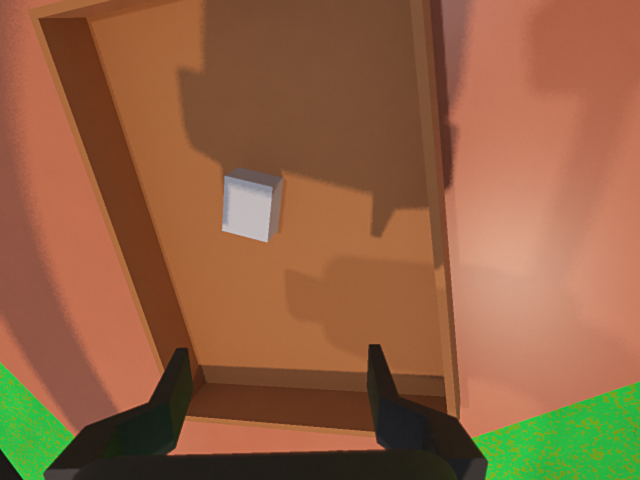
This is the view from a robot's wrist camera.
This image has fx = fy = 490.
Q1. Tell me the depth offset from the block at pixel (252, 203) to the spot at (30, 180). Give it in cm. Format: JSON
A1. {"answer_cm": 5.2}

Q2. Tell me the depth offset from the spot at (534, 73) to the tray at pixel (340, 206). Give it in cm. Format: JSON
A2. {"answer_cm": 4.0}

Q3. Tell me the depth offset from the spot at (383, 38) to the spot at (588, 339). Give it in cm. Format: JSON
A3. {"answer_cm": 3.0}

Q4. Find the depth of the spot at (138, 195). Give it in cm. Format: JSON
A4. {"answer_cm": 24.1}

